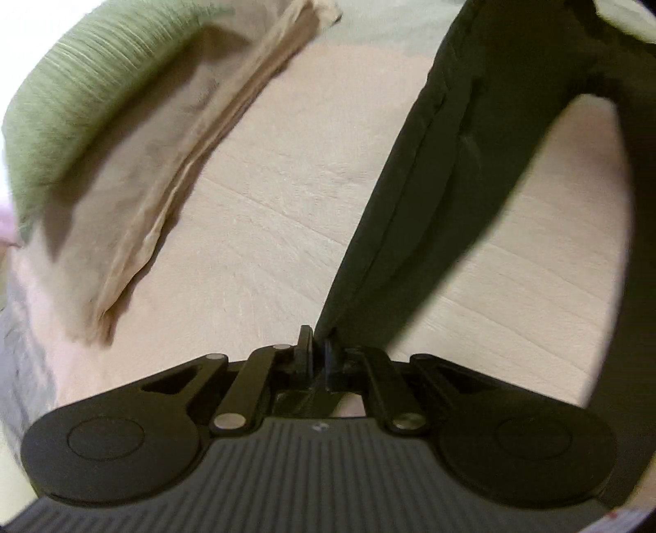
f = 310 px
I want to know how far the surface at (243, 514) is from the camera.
0.039 meters, roughly.
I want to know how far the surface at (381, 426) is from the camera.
0.065 meters, roughly.
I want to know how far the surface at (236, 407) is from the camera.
0.070 meters, roughly.
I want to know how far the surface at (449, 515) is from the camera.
0.037 meters, roughly.
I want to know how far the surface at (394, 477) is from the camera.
0.049 meters, roughly.
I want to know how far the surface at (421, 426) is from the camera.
0.062 meters, roughly.
